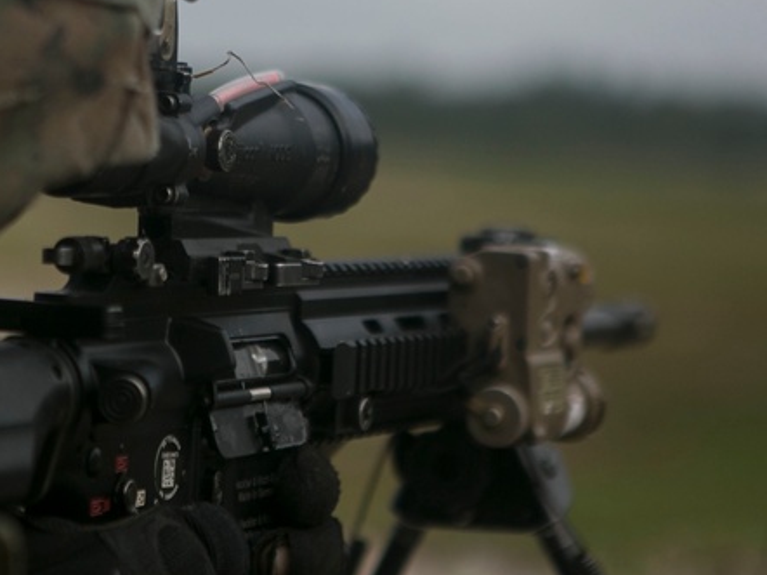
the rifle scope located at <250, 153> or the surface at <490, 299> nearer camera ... The rifle scope located at <250, 153>.
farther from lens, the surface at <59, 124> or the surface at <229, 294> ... The surface at <229, 294>.
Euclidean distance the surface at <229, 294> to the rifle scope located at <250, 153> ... 0.06 metres.
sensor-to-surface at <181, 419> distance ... 0.93 metres.
